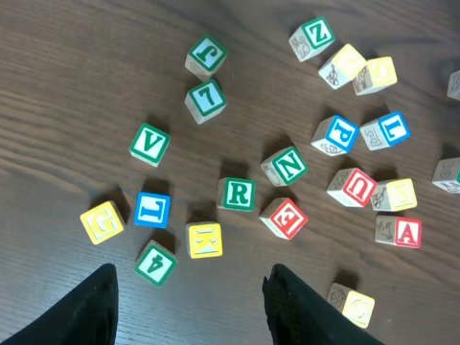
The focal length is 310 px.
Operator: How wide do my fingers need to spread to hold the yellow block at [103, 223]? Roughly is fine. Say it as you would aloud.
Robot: three centimetres
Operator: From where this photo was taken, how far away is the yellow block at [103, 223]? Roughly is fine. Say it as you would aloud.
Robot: twenty-eight centimetres
